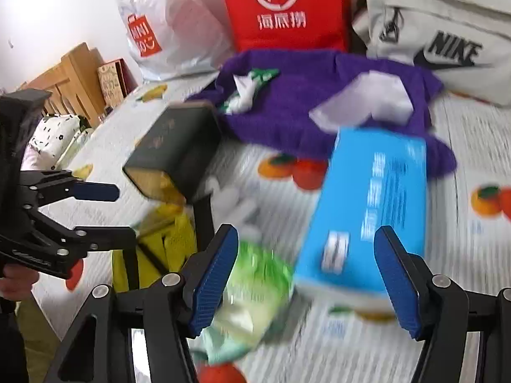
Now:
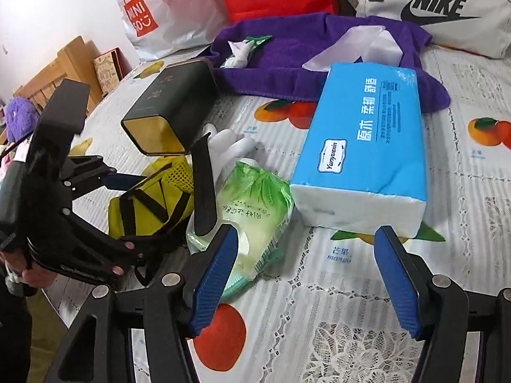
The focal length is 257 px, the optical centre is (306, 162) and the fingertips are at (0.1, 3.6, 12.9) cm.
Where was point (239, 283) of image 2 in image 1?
[242, 348]
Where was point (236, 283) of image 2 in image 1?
[239, 349]
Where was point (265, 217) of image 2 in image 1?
[267, 299]
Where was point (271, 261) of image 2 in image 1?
[272, 332]
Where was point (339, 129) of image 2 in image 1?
[344, 220]
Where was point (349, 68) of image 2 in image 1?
[358, 138]
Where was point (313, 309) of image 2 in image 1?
[308, 373]
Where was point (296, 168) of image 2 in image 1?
[299, 252]
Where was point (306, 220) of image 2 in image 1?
[305, 296]
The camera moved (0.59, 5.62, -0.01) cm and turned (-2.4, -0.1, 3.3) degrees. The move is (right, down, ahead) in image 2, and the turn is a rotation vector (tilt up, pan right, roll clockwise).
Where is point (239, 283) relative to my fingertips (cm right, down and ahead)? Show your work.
Same point in image 1: (242, 348)
Lens distortion: too large to triangulate
Estimated depth ≈ 16.5 cm
Right of the camera ≈ -4.8 cm
Down from the camera ≈ 8.7 cm
From the fingertips = (right, down, depth) - fingertips = (-4.8, 8.7, 16.5) - (0.1, 3.6, 12.9) = (-4.9, 5.1, 3.6) cm
Between the fingers? no
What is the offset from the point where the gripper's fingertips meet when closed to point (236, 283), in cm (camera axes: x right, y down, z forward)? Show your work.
Same point in image 1: (239, 349)
Lens distortion: too large to triangulate
Estimated depth ≈ 16.4 cm
Right of the camera ≈ -5.0 cm
Down from the camera ≈ 8.6 cm
From the fingertips = (right, down, depth) - fingertips = (-5.0, 8.6, 16.4) - (0.1, 3.6, 12.9) = (-5.1, 5.0, 3.5) cm
Between the fingers? no
